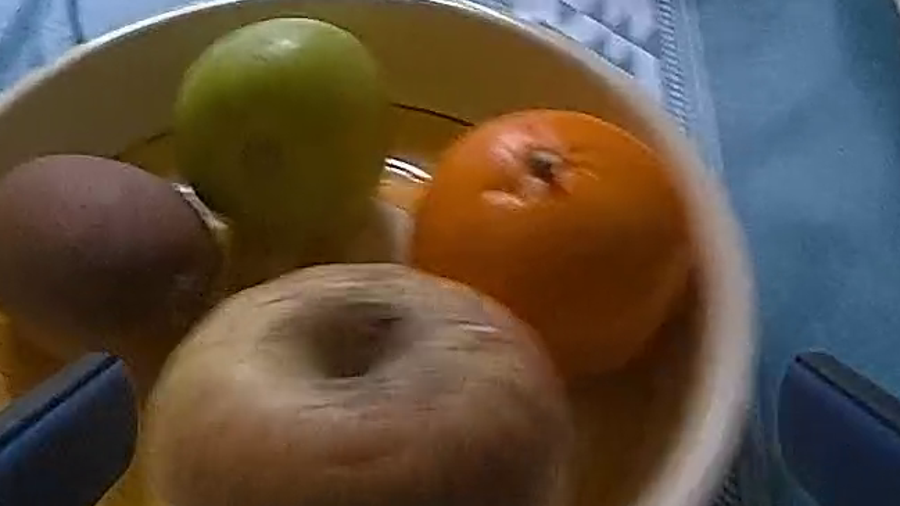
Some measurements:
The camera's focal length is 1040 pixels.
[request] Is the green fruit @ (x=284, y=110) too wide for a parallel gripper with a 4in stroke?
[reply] No.
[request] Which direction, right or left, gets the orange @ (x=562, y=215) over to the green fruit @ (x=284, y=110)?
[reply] Left.
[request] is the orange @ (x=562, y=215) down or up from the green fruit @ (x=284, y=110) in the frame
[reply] Down.
